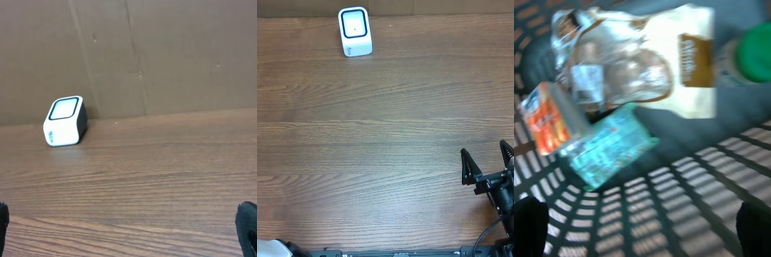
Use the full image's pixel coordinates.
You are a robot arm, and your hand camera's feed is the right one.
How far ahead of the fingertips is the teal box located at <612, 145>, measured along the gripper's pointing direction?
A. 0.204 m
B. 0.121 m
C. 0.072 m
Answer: A
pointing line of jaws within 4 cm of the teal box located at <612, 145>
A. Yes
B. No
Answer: B
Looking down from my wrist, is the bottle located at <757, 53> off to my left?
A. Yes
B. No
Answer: B
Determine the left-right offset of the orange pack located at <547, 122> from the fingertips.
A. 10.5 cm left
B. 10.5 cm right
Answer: A
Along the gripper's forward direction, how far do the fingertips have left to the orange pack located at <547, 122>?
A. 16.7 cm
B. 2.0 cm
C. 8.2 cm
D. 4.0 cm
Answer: A
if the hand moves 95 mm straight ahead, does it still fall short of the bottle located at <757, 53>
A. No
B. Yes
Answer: B
